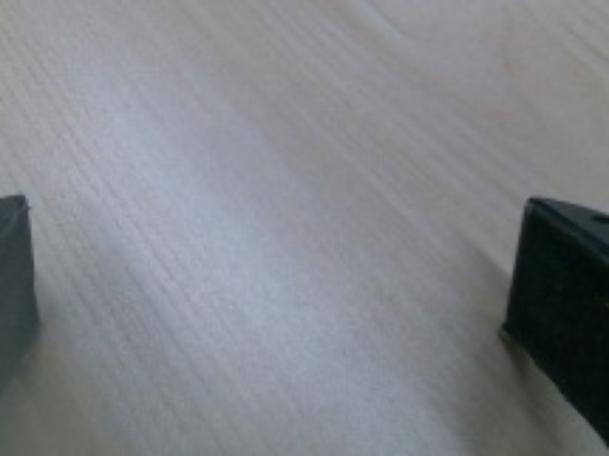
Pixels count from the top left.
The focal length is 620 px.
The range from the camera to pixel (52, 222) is 108mm.
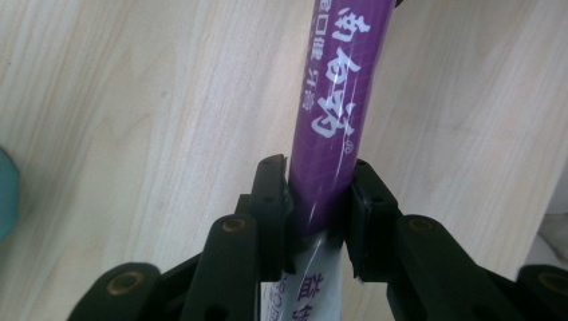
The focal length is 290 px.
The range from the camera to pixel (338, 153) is 78mm.
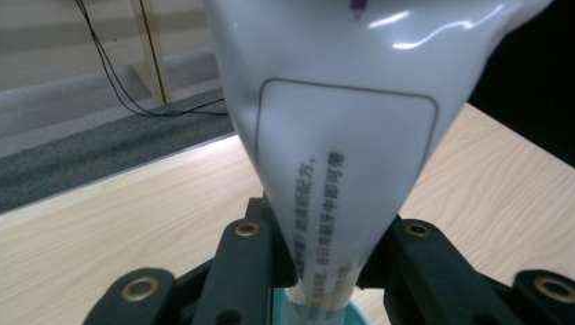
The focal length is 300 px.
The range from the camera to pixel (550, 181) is 427mm.
